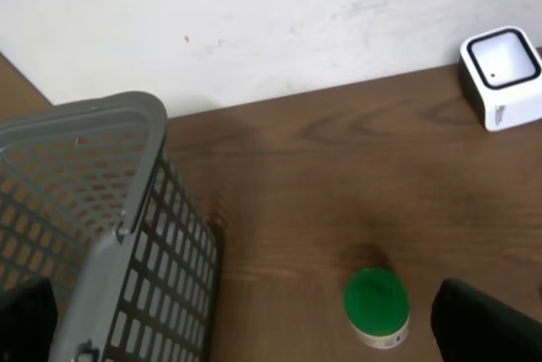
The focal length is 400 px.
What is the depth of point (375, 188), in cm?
57.6
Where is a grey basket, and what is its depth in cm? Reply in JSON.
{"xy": [59, 205], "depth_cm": 57.9}
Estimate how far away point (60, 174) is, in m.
0.548
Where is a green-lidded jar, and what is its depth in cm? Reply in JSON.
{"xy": [375, 292], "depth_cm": 41.7}
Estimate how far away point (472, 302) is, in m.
0.079
